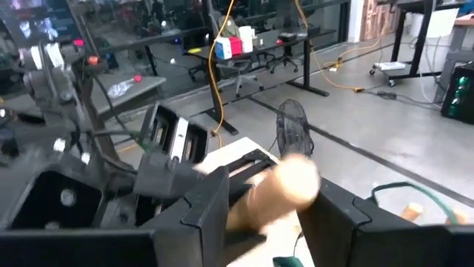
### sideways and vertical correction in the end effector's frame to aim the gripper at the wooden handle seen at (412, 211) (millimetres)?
right 228 mm, down 164 mm

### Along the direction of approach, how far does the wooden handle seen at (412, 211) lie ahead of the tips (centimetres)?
18 cm

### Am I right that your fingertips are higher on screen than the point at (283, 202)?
yes

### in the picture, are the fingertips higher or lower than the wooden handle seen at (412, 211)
higher

